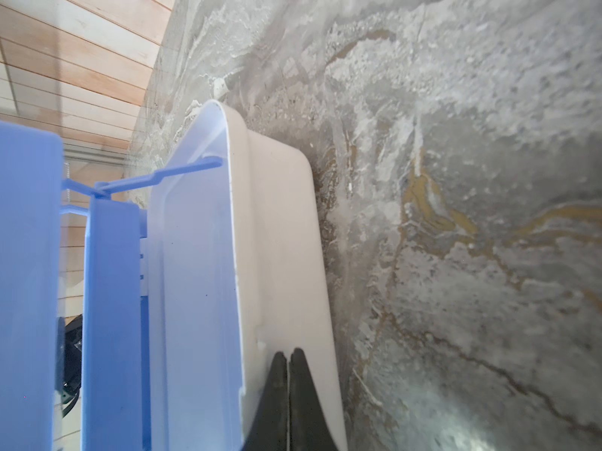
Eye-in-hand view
farther from lens, point column 111, row 110 or point column 402, row 319 - Point column 111, row 110.
point column 165, row 24 vs point column 465, row 303 nearer camera - Point column 465, row 303.
camera-to-point column 507, row 303 distance - 8.3 cm.
point column 327, row 77 camera depth - 13.7 cm.
